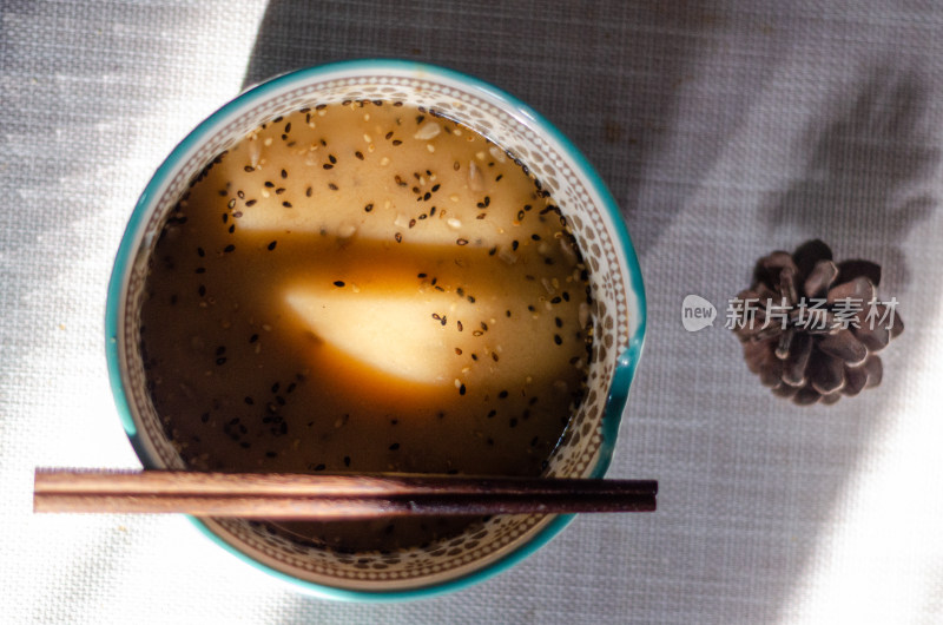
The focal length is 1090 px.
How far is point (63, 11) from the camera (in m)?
0.439
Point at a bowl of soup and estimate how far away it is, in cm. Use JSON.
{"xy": [375, 315], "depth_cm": 41.0}
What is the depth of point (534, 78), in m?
0.450
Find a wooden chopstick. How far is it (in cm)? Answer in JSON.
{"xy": [330, 497], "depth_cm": 35.7}
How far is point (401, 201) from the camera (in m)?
0.406
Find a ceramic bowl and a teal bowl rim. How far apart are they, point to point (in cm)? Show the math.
Ceramic bowl: pixel (606, 315), depth ~ 38.0 cm
Teal bowl rim: pixel (619, 375), depth ~ 36.7 cm
Difference in the image plane ~ 2.0 cm
Depth difference = 38.0 - 36.7 = 1.3 cm
Straight-line distance = sqrt(difference in the image plane**2 + depth difference**2) = sqrt(2.0**2 + 1.3**2) = 2.4 cm
